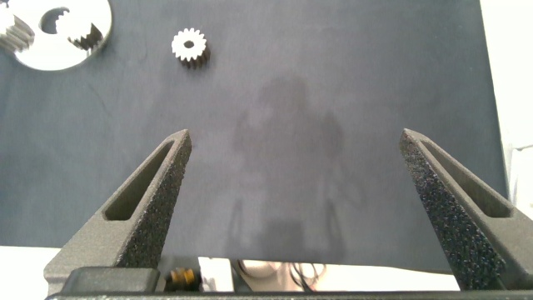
Determine whether the smaller gear at (191, 51) is narrower than 20 millimetres. Answer: nope
What's the distance to the smaller gear at (191, 51) from the camera position? (in mm) Roughly is fine. Spell it out. Answer: three hundred thirty-two millimetres
